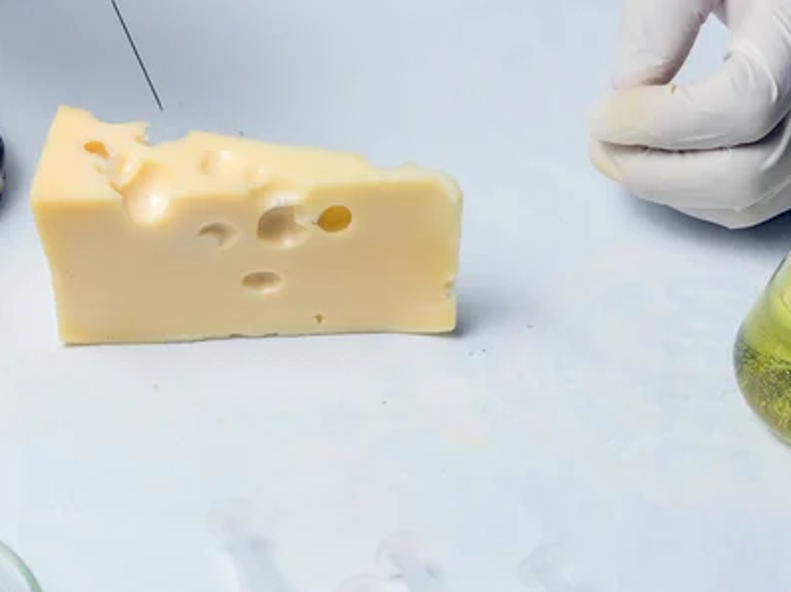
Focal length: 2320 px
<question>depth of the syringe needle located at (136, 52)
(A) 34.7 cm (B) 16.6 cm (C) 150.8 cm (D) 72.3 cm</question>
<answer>D</answer>
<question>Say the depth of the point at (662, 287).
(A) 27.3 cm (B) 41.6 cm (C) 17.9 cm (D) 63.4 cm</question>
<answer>D</answer>
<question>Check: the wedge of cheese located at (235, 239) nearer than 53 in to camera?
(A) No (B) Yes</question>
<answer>B</answer>
